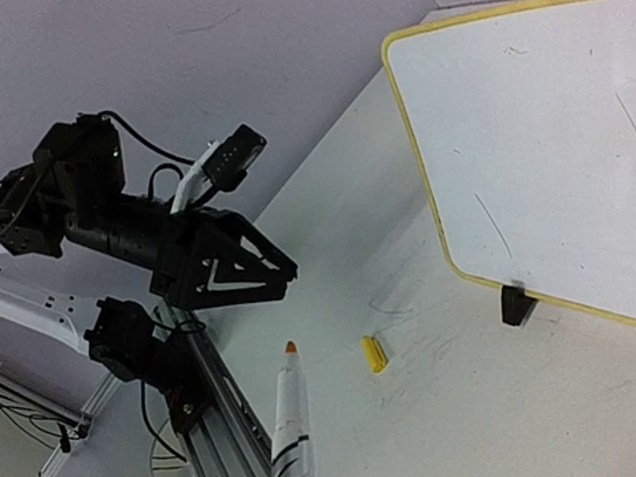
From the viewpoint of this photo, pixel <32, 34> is 22.5 inches away.
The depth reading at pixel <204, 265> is 13.4 inches.
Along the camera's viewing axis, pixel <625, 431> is 9.7 inches out.
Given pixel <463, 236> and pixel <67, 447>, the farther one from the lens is pixel <67, 447>.
